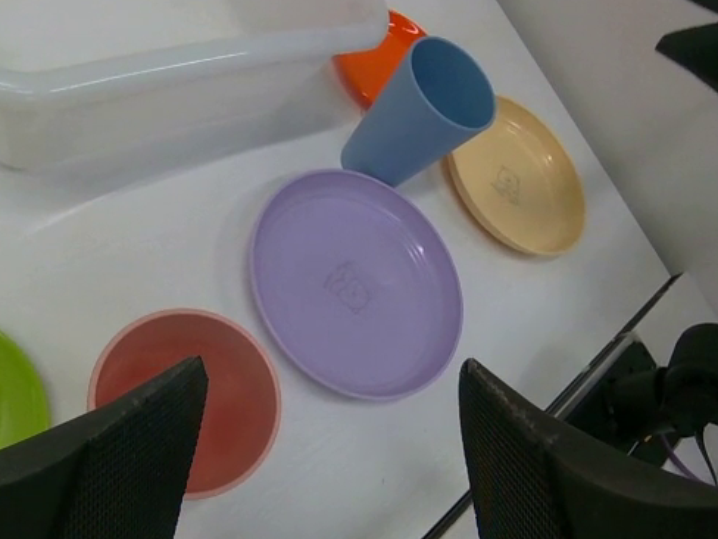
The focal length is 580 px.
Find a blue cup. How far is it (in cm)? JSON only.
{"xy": [421, 134], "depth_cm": 45.4}
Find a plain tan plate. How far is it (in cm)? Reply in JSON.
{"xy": [514, 174], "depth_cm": 65.5}
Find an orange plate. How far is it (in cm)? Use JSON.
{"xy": [367, 71], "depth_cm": 58.0}
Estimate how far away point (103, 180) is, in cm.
40.9
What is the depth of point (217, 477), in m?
0.271
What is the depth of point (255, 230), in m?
0.439
